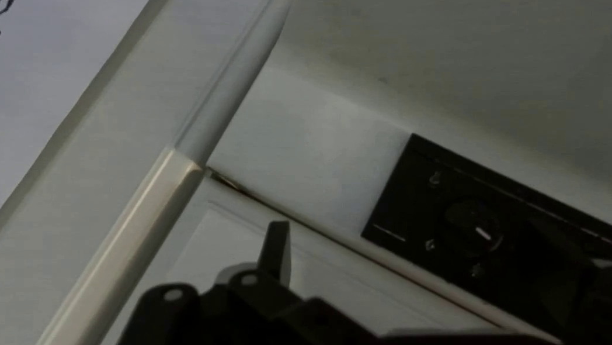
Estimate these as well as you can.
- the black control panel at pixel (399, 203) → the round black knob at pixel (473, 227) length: 32 mm
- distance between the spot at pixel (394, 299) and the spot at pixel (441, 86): 92 mm
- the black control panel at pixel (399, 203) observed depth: 182 mm
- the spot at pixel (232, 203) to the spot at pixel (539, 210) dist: 135 mm
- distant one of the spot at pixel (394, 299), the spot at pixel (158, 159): the spot at pixel (158, 159)
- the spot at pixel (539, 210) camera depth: 171 mm
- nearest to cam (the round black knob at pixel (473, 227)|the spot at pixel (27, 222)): the round black knob at pixel (473, 227)
